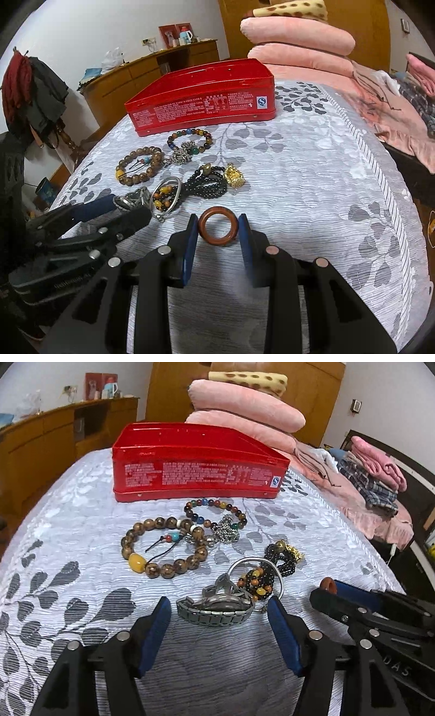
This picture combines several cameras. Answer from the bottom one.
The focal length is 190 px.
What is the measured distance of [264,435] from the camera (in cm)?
86.0

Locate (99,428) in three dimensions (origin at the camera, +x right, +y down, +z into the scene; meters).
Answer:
(-1.373, -1.319, 1.557)

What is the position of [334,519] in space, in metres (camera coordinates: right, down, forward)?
(0.212, -0.039, 0.288)

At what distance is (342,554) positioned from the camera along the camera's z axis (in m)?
0.212

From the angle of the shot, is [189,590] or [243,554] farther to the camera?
[243,554]

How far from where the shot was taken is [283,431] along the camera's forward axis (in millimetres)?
877

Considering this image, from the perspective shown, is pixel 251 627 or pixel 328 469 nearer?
pixel 251 627

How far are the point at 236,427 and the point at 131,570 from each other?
3.102ft

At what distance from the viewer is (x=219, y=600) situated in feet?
0.361

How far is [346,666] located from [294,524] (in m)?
0.206

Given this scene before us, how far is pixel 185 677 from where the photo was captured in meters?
0.085

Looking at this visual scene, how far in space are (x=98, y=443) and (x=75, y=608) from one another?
2.128m

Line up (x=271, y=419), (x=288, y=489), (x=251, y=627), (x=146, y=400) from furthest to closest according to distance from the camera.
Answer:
(x=146, y=400), (x=271, y=419), (x=288, y=489), (x=251, y=627)

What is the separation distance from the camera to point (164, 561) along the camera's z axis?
14.9 centimetres

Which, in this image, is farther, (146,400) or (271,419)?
(146,400)

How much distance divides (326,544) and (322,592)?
12.4 centimetres

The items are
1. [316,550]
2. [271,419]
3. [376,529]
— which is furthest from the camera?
[376,529]

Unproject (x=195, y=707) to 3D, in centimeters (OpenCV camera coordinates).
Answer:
(-1.3, 9.4, 7.1)

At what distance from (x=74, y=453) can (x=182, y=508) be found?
1811 mm

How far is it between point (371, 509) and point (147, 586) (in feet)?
3.944

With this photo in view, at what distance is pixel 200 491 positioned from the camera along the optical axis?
0.231m

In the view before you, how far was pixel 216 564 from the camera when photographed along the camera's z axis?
0.159m

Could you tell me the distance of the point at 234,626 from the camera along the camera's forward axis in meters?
0.119
